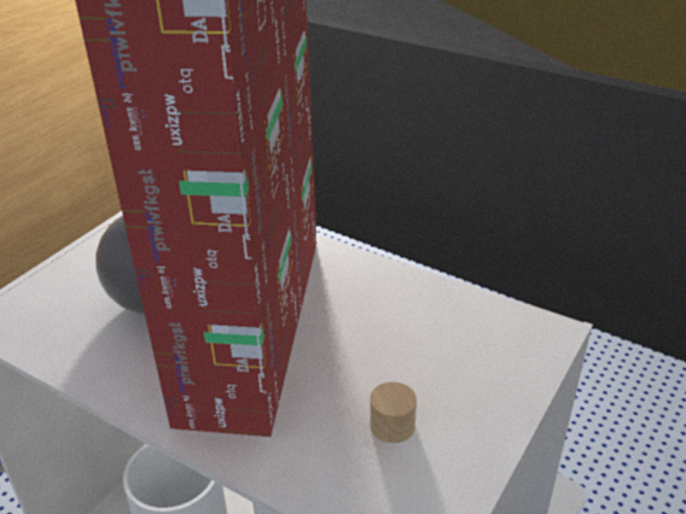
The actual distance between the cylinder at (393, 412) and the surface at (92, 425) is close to 13.2 inches.
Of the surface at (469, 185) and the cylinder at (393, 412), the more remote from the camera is the surface at (469, 185).
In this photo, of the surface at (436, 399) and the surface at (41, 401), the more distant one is the surface at (41, 401).
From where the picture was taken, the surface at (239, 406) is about 15.1 inches away.
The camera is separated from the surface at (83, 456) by 24.3 inches.
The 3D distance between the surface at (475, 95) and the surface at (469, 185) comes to 4.8 inches.
